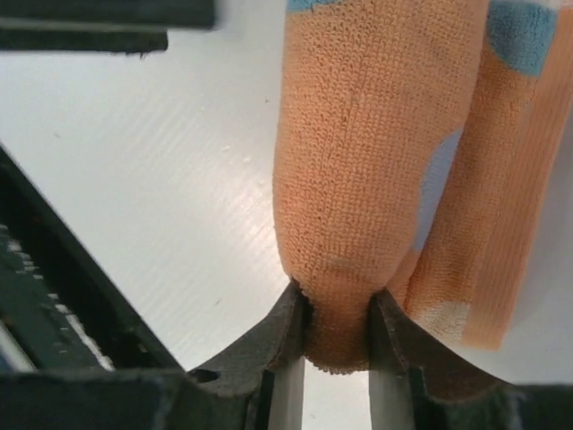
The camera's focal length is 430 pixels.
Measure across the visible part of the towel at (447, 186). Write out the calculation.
Actual size ≈ 8.9 cm
Opposite edges: (273, 186), (545, 186)
Size in pixels = 545 - 273 = 272 px
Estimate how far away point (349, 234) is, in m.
0.117
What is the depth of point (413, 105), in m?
0.112
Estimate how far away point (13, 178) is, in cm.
22.9
